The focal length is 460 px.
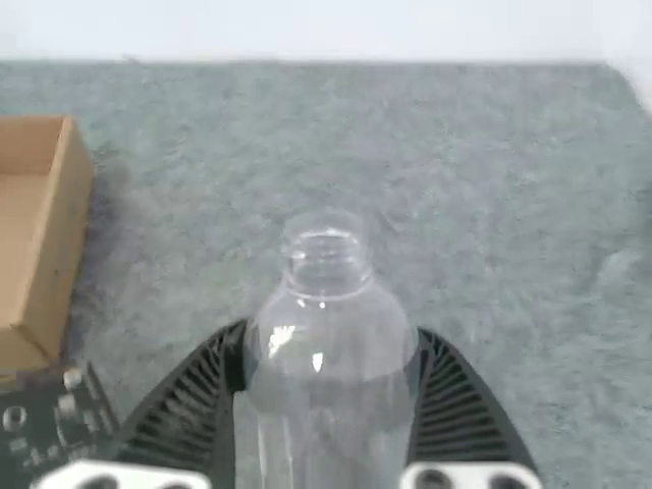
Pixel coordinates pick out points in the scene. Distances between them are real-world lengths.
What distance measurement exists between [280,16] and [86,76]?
184mm

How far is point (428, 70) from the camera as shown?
499 mm

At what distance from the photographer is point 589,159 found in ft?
1.452

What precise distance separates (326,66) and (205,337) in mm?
319

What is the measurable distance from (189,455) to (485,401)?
57 mm

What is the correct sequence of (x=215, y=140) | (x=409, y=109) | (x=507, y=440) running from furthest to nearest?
(x=409, y=109) → (x=215, y=140) → (x=507, y=440)

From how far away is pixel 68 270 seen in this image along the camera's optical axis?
10.80 inches

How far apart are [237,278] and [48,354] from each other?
0.112 meters

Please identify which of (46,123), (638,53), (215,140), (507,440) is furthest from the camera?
(638,53)

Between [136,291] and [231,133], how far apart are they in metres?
0.165

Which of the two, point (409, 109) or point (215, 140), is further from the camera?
point (409, 109)

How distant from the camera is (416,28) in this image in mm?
473

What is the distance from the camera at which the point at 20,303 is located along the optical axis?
214mm

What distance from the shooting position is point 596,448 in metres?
0.268

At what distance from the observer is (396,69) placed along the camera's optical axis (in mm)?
491

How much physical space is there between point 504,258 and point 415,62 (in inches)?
10.40

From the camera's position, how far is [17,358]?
0.236 meters

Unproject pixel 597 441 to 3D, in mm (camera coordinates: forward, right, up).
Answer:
(271, 154, -115)

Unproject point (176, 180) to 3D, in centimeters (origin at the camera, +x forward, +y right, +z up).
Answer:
(34.9, -12.1, 4.9)

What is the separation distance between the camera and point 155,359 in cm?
26.3

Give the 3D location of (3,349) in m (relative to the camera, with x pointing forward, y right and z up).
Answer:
(0.226, -0.164, -0.051)

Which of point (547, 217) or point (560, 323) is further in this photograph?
point (547, 217)

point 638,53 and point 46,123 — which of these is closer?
point 46,123
